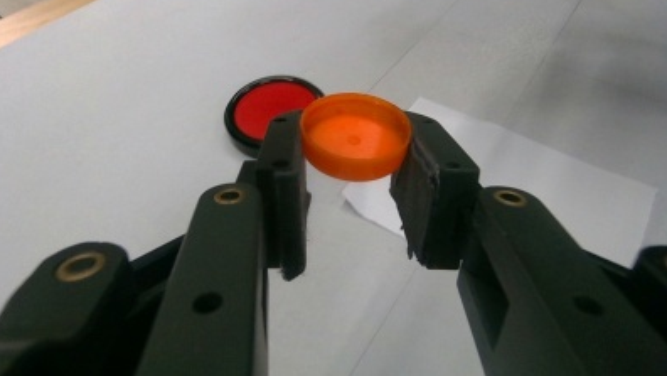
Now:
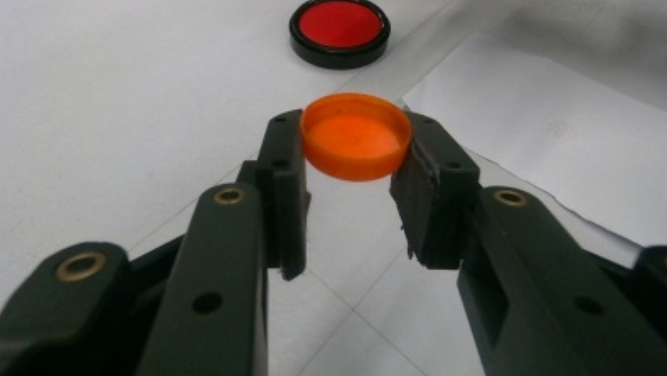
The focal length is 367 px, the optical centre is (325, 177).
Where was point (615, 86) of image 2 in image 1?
[563, 147]
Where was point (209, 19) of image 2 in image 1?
[145, 114]
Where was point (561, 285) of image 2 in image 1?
on the gripper
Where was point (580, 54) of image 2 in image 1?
[526, 113]
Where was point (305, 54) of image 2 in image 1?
[242, 149]
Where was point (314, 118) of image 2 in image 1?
on the gripper
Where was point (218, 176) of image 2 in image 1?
hidden
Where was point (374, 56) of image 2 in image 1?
hidden
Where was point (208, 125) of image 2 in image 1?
[141, 245]
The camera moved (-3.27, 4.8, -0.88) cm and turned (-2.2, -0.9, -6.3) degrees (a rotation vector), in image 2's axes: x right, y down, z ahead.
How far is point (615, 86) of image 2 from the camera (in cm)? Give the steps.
Match in image 1: (563, 147)
Lens distortion: small
With the camera's turn undone = (563, 147) rotated by (2.2, 0.9, 6.3) degrees = (575, 159)
Parallax in y = 159 - 86 = 73 px
Pixels from centre = 159 - 177 = -18 px
Depth = (focal length × move down - pixels from centre × move ahead) / parallax = (367 × 4.8 - (-18) × (-0.88)) / 73 = (1761.6 - 15.84) / 73 = 1745.76 / 73 = 23.9 cm
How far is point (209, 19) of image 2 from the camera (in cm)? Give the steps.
Match in image 1: (145, 114)
Lens distortion: small
With the camera's turn undone = (145, 114) rotated by (2.2, 0.9, 6.3) degrees = (159, 81)
Parallax in y = 81 - 19 = 62 px
Pixels from centre = 81 - 177 = -96 px
Depth = (focal length × move down - pixels from centre × move ahead) / parallax = (367 × 4.8 - (-96) × (-0.88)) / 62 = (1761.6 - 84.48) / 62 = 1677.12 / 62 = 27.1 cm
